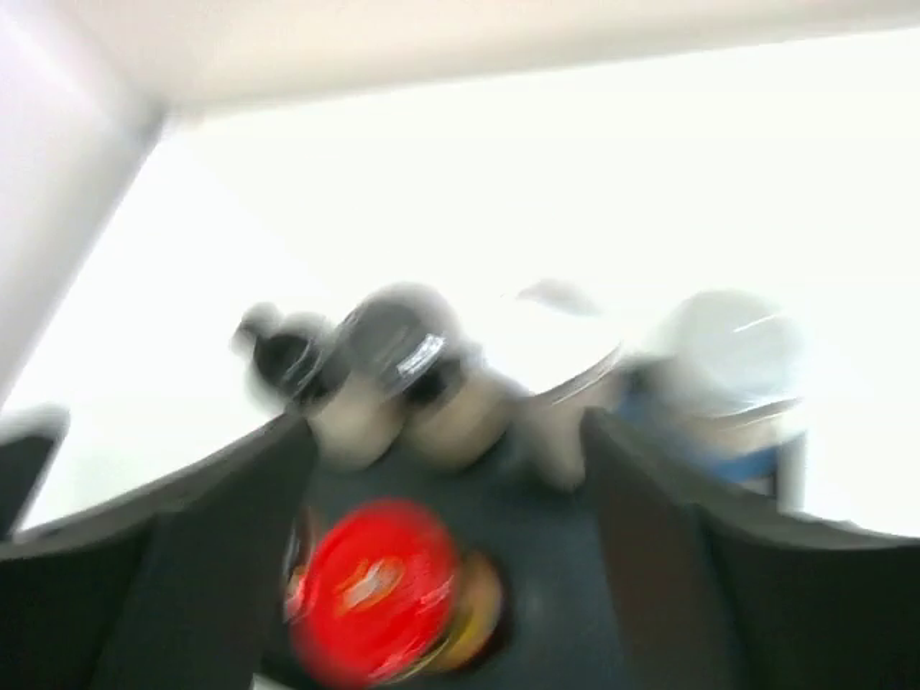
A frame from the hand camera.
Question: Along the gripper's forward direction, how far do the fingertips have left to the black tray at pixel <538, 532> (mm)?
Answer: 58mm.

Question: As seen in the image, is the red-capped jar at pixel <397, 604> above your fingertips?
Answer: No.

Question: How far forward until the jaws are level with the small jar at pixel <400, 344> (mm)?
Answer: 105mm.

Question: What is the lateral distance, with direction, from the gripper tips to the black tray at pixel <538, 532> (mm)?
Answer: 52mm right.

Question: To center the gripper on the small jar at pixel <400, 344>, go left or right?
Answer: Left.

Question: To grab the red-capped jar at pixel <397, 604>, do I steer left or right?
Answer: Left.

